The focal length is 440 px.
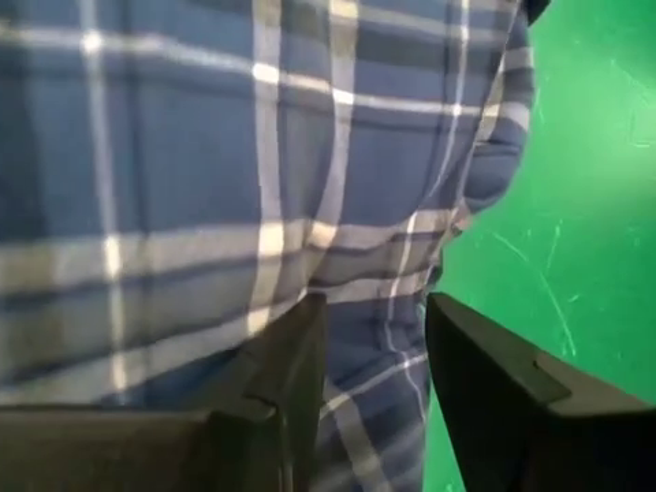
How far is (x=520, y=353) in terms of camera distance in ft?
0.236

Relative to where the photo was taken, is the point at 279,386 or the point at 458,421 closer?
the point at 279,386

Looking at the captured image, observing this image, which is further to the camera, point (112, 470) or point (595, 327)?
point (595, 327)

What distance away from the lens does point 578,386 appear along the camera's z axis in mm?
62

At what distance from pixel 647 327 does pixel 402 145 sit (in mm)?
177

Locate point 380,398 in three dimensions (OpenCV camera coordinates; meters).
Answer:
(0.014, 0.040, 0.115)

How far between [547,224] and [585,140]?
43mm

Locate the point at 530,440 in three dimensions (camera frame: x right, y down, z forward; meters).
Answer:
(0.028, 0.027, 0.060)

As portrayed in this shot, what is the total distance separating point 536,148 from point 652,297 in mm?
100

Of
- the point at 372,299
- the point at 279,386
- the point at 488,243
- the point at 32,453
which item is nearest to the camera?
the point at 32,453

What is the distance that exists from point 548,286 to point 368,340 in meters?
0.100

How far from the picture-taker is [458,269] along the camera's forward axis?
0.158 metres

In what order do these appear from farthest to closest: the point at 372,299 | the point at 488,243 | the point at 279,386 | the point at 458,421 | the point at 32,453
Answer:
the point at 488,243, the point at 372,299, the point at 458,421, the point at 279,386, the point at 32,453

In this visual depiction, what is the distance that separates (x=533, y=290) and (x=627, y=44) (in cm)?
12.3

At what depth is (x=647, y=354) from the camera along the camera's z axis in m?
0.205

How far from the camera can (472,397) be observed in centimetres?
7.8

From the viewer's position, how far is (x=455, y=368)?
0.280 feet

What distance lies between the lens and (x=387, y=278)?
113mm

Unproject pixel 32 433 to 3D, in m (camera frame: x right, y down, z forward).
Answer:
(-0.023, 0.015, 0.034)

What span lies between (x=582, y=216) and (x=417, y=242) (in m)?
0.111

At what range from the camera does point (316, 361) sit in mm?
84

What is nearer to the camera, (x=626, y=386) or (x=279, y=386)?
(x=279, y=386)

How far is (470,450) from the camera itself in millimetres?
80
